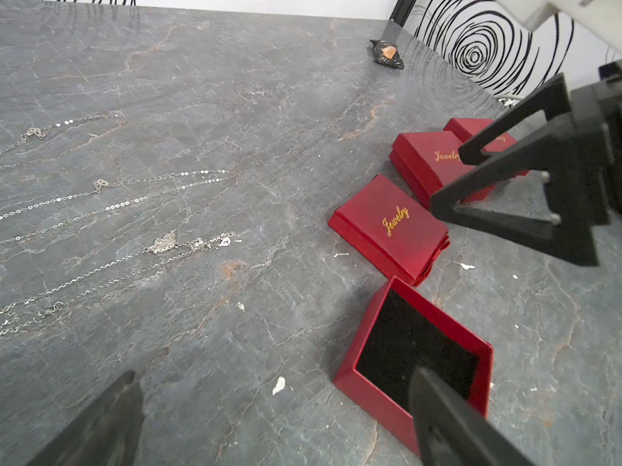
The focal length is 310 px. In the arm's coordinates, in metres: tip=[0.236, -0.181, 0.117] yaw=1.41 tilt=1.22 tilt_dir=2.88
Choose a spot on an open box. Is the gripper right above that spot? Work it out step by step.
Open box: pixel (412, 353)
Spot straight below the gripper: (219, 439)
Offset right in the picture ≈ 0.122 m
Offset up in the picture ≈ 0.046 m
Picture right, in the arm's axes = (cos(yaw), sin(yaw)) = (cos(1.41), sin(1.41)) = (0.160, 0.987)
Picture up, in the arm's axes = (-sin(yaw), cos(yaw)) = (-0.987, 0.160)
Move = offset right · picture right + offset up · picture up = 0.122 · (0.160, 0.987) + 0.046 · (-0.987, 0.160) = (-0.026, 0.128) m
Goal = tip + move = (0.236, -0.181) + (-0.026, 0.128) = (0.210, -0.053) m
Distance to move = √((-0.026)² + 0.128²) = 0.131 m
Lined up (within 0.02 m)? 0.131 ≥ 0.02, so no
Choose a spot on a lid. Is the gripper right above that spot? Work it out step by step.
Lid: pixel (388, 227)
Spot straight below the gripper: (219, 439)
Offset right in the picture ≈ 0.133 m
Offset up in the picture ≈ 0.150 m
Picture right, in the arm's axes = (cos(yaw), sin(yaw)) = (cos(1.41), sin(1.41)) = (0.160, 0.987)
Picture up, in the arm's axes = (-sin(yaw), cos(yaw)) = (-0.987, 0.160)
Move = offset right · picture right + offset up · picture up = 0.133 · (0.160, 0.987) + 0.150 · (-0.987, 0.160) = (-0.127, 0.155) m
Goal = tip + move = (0.236, -0.181) + (-0.127, 0.155) = (0.109, -0.026) m
Distance to move = √((-0.127)² + 0.155²) = 0.200 m
Lined up (within 0.02 m)? 0.200 ≥ 0.02, so no
